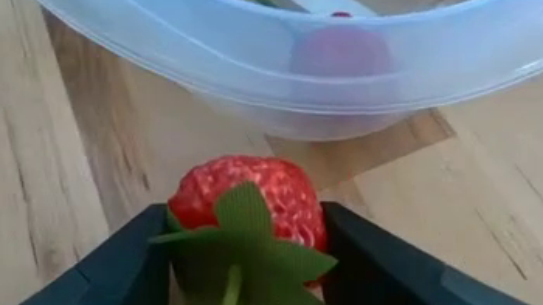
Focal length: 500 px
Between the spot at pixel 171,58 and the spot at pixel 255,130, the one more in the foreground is the spot at pixel 171,58.
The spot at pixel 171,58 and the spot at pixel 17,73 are 6.8 centimetres apart.
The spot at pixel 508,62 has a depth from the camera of 9.2 centimetres.
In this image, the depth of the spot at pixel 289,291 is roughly 9.0 centimetres.
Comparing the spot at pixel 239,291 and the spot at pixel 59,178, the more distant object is the spot at pixel 59,178.
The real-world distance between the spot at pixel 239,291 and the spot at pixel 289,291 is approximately 0.9 centimetres.
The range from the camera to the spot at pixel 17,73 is 13.2 centimetres.
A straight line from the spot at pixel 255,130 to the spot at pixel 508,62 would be 5.8 centimetres long.
